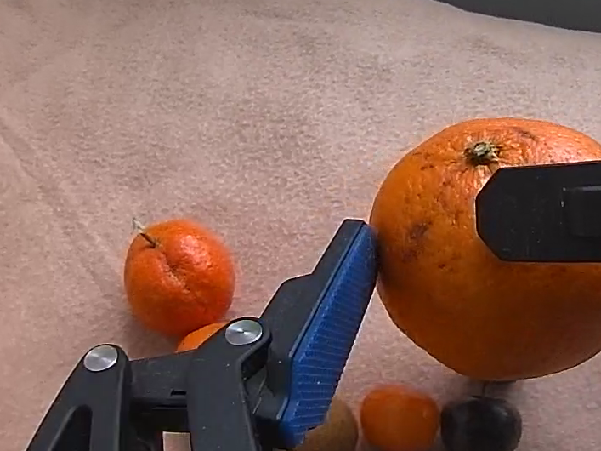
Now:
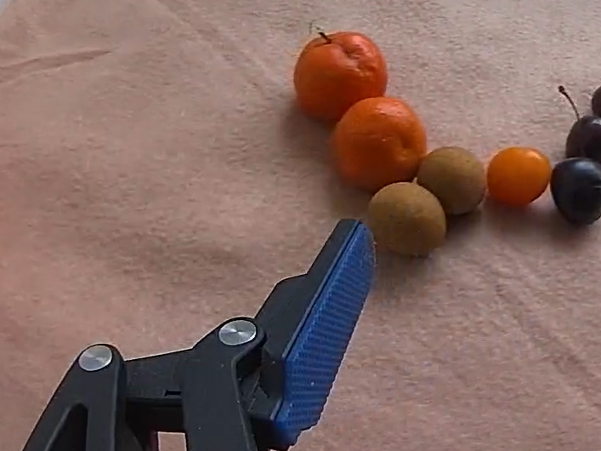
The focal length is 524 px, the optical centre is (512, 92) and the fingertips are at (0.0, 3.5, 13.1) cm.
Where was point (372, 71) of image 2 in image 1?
[205, 288]
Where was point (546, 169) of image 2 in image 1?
[433, 416]
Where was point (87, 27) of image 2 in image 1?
out of view
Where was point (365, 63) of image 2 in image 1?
[196, 280]
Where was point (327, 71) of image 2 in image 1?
[151, 293]
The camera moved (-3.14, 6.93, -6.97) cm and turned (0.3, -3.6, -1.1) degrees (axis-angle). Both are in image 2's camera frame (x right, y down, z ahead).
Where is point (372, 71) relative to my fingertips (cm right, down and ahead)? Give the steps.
In image 1: (205, 288)
Lens distortion: too large to triangulate
Depth ≈ 21.0 cm
Right of the camera = (x − centre x) × depth ÷ focal length = (372 − 512) × 21.0 ÷ 524 = -5.6 cm
Down from the camera = (y − centre y) × depth ÷ focal length = (71 − 92) × 21.0 ÷ 524 = -0.8 cm
Offset = (right, down, depth) − fingertips = (-5.6, -0.8, 21.0) − (0.0, 3.5, 13.1) = (-5.6, -4.3, 7.9) cm
Is that point where the fingertips would close? no
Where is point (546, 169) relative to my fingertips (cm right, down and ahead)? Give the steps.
In image 1: (433, 416)
Lens distortion: too large to triangulate
Depth ≈ 20.5 cm
Right of the camera = (x − centre x) × depth ÷ focal length = (546 − 512) × 20.5 ÷ 524 = 1.3 cm
Down from the camera = (y − centre y) × depth ÷ focal length = (169 − 92) × 20.5 ÷ 524 = 3.0 cm
Offset = (right, down, depth) − fingertips = (1.3, 3.0, 20.5) − (0.0, 3.5, 13.1) = (1.3, -0.5, 7.4) cm
Is that point where the fingertips would close? no
